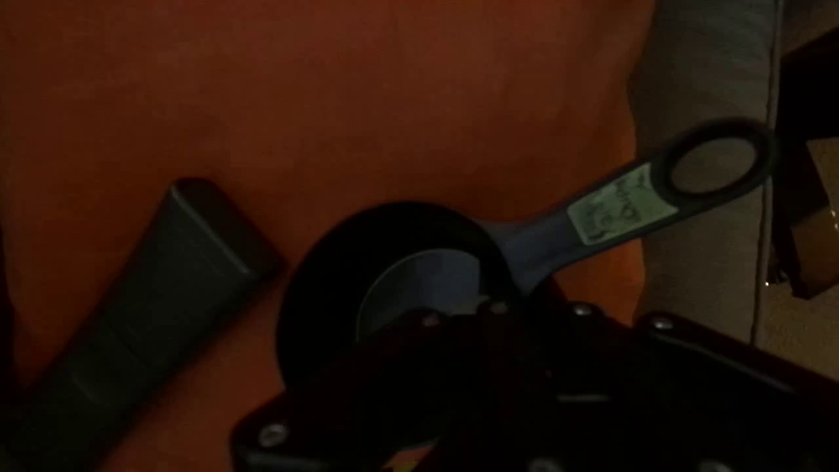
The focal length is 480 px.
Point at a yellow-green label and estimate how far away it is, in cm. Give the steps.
Location: (621, 207)
Opposite edges: (608, 184), (632, 230)
Span in the image = sqrt((632 - 608)^2 + (230 - 184)^2) = 52 px
True span: about 1.6 cm
Depth = focal length * true span / span in the image = 480 * 1.6 / 52 = 14.8 cm
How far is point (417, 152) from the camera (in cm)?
22.1
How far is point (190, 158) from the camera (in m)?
0.211
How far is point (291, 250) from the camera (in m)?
0.223
